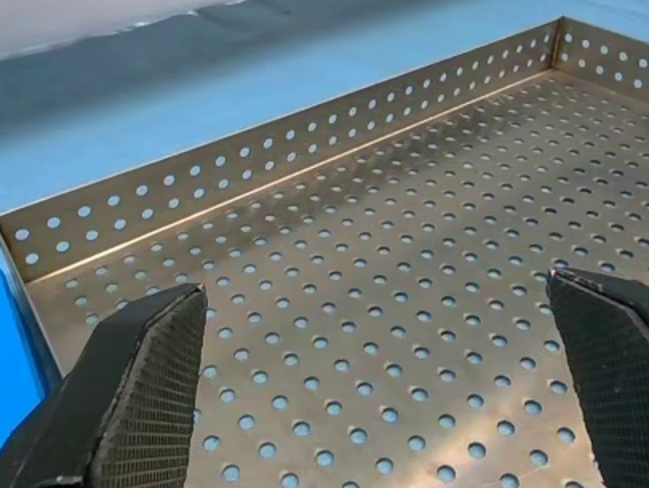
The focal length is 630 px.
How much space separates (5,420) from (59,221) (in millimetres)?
134

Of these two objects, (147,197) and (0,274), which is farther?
(147,197)

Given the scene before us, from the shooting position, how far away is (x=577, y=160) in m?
0.353

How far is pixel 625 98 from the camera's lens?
412 mm

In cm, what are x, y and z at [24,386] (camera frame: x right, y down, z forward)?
(-8.7, 4.1, 18.2)

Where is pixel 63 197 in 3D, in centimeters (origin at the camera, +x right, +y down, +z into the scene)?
(-12.0, -2.1, 28.5)

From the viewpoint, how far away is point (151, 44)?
49.9cm

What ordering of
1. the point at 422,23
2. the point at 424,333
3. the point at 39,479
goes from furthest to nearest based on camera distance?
the point at 422,23
the point at 424,333
the point at 39,479

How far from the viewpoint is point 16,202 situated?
338 millimetres

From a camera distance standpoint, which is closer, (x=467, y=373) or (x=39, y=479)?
(x=39, y=479)

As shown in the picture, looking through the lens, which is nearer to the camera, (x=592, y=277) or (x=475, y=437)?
(x=592, y=277)

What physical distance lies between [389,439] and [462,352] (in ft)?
0.162

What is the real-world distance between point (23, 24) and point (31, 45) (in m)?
0.018

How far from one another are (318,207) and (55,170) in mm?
162

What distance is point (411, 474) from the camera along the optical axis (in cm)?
21.4

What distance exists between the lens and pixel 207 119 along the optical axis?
41.4cm

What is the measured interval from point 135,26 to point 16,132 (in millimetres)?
209

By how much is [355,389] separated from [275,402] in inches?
1.19

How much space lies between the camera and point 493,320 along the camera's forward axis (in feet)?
0.867

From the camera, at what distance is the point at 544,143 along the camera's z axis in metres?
0.369

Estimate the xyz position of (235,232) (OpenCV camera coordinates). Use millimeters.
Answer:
(-44, -6, 312)

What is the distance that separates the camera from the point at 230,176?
1.086ft

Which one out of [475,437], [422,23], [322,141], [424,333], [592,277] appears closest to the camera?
[592,277]
